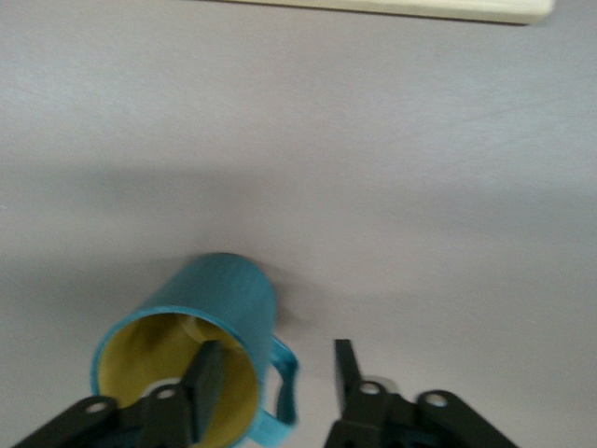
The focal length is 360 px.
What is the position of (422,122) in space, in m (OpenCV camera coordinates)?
(0.075, -0.064, 0.224)

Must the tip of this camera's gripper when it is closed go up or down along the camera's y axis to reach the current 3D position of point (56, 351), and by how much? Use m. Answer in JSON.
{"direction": "down", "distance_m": 0.034}

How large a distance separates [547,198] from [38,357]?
374mm

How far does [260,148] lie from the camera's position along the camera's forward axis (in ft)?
0.754

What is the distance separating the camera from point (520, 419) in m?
0.259

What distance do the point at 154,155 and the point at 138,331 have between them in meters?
0.111

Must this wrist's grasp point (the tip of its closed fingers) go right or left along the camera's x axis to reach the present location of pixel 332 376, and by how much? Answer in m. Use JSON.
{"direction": "right", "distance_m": 0.033}

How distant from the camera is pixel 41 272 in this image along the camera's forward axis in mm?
254

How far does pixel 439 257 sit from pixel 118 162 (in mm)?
222

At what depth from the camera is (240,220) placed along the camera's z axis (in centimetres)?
24.0

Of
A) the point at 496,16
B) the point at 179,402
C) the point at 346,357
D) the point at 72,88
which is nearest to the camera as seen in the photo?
the point at 179,402

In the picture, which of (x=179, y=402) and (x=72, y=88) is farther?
(x=72, y=88)

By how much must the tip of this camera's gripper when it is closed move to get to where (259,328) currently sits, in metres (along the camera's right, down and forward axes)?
(-0.010, -0.007, 0.023)

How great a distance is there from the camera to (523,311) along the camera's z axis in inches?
9.60

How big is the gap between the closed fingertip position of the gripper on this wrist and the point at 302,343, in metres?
0.095

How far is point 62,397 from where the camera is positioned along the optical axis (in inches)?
10.71

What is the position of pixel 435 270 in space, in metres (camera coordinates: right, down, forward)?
(0.090, 0.030, 0.241)

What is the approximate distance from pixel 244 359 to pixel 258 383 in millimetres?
30

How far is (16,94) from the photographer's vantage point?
23.1 centimetres

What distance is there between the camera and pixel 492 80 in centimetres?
21.7

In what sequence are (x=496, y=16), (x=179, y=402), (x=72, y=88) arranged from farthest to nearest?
(x=72, y=88) → (x=496, y=16) → (x=179, y=402)

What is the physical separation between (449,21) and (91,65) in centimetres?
22.0

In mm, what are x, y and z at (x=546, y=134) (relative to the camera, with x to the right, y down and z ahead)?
(152, -56, 222)

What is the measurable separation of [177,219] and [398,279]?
0.505ft

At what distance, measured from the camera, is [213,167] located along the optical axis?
234 mm

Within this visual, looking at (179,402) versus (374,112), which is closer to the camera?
(179,402)

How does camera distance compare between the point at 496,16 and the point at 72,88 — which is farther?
the point at 72,88
